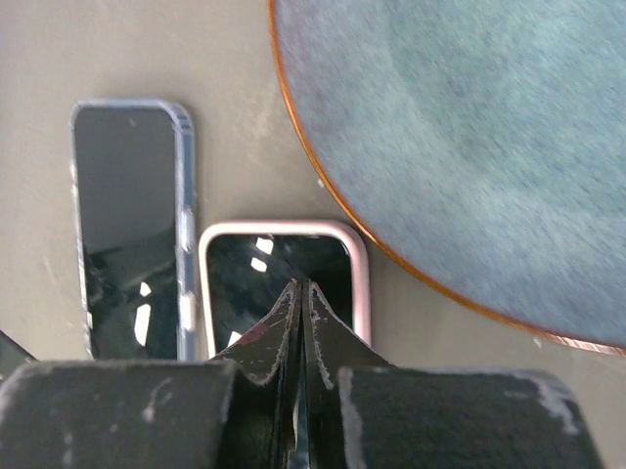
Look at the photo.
Tell me the distance from the camera to point (222, 35).
Answer:
Around 16.1 cm
Is distance camera to point (488, 29) smaller than 5 cm? (yes/no)
Answer:
No
Do you think point (146, 36) or point (41, 168) is closer to the camera?
Answer:
Point (146, 36)
